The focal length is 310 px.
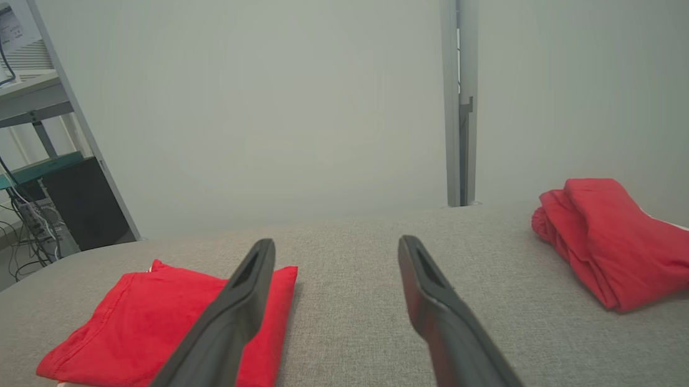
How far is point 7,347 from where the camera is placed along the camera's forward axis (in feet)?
1.080

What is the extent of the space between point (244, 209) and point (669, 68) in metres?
1.040

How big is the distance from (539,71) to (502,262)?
1.778 feet

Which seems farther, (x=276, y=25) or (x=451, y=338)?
(x=276, y=25)

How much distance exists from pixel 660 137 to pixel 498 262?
2.207 feet

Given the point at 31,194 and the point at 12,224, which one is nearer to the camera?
the point at 31,194

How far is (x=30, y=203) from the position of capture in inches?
44.73

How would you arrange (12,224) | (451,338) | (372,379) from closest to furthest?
1. (451,338)
2. (372,379)
3. (12,224)

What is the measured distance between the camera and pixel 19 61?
0.936 m

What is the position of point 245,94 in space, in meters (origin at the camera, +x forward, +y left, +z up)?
(0.770, 0.244, 0.243)

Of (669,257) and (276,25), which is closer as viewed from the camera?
(669,257)

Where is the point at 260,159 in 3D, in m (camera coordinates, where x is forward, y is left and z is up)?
(0.825, 0.226, 0.091)

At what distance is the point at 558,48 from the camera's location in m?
0.667

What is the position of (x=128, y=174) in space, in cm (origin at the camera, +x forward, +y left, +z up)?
(88.9, 64.1, 5.6)

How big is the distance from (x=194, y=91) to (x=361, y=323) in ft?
2.431

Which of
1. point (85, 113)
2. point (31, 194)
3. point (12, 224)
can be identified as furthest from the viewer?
point (12, 224)

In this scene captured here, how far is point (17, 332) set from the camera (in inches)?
13.94

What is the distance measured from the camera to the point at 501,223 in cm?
42.7

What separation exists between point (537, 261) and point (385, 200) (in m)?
0.511

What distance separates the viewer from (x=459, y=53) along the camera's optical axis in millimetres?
703

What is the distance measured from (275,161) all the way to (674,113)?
91.6 centimetres

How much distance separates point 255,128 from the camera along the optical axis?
0.797 meters

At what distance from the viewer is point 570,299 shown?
275 millimetres
